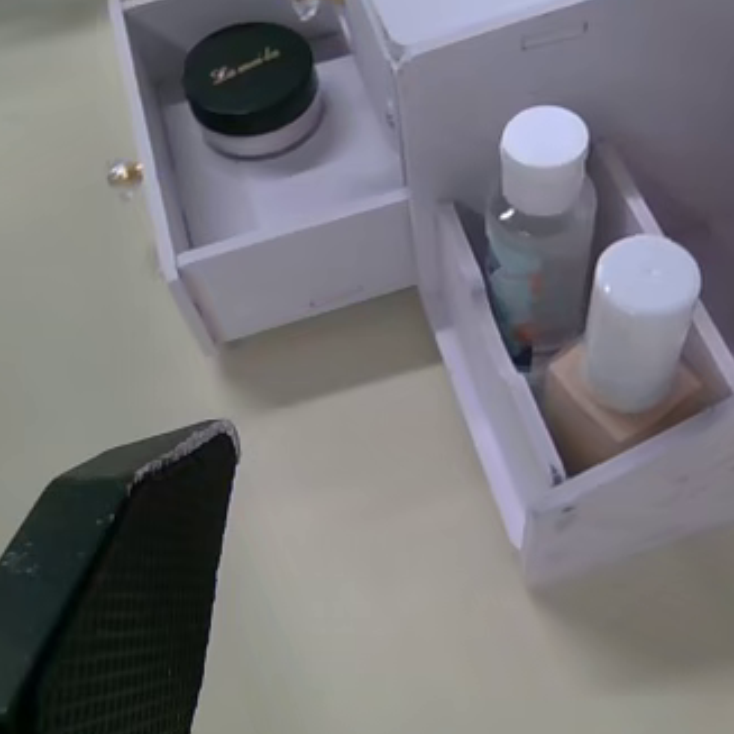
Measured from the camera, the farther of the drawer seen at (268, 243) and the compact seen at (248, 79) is the compact.
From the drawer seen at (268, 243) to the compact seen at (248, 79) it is 9.5 centimeters.
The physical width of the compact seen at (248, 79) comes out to 5.2 centimeters.
